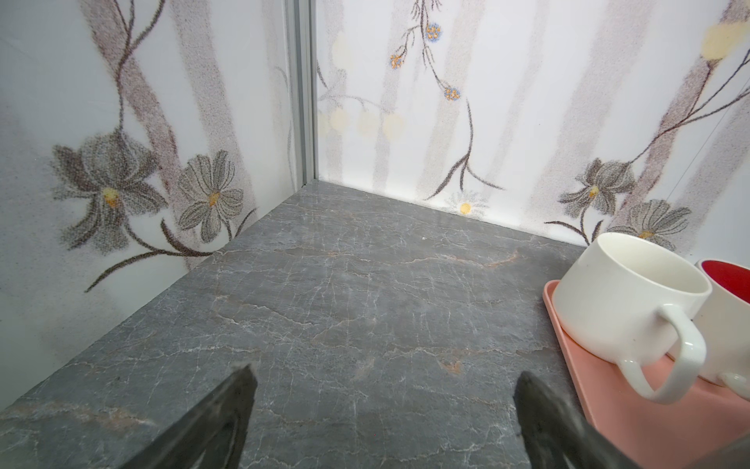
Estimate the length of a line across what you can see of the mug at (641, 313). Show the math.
True size ≈ 10.8 cm
Edges: (604, 359), (685, 260)
Size in pixels = sqrt((685 - 604)^2 + (359 - 260)^2) = 128 px
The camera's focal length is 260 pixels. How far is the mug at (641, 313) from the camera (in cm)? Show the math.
Depth = focal length * true size / size in pixels = 260 * 10.8 / 128 = 21.9 cm
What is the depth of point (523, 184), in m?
0.448
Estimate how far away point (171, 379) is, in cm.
19.3
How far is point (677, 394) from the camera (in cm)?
18.8
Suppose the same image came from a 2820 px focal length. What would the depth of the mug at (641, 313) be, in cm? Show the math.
Depth = focal length * true size / size in pixels = 2820 * 10.8 / 128 = 237.9 cm
